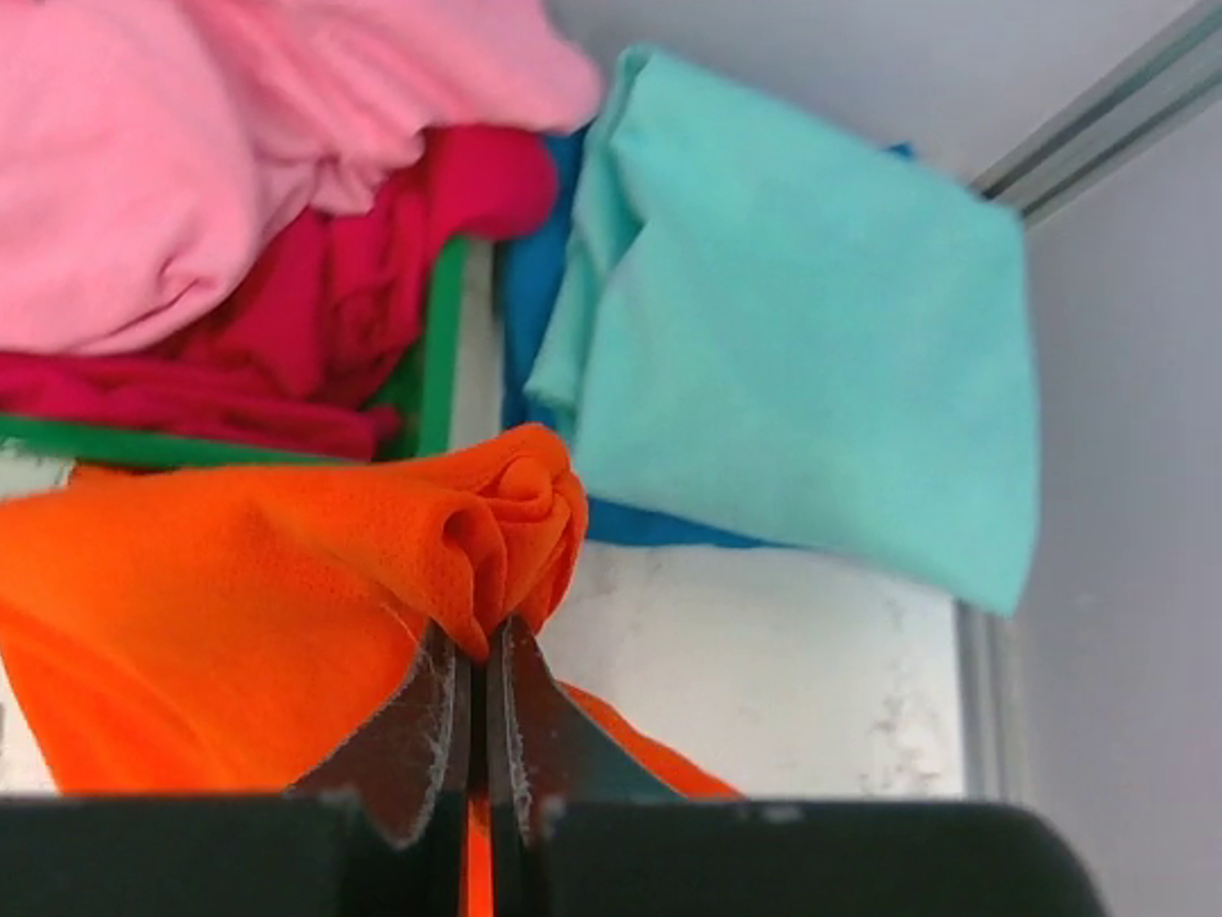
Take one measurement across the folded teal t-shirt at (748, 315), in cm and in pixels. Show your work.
Real size ≈ 24.4 cm
Endpoints: (507, 270), (1032, 370)
Size in pixels = √((1032 - 507)² + (370 - 270)²) = 534 px
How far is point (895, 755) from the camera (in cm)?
39.4
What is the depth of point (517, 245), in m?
0.376
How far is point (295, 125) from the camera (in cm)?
31.1
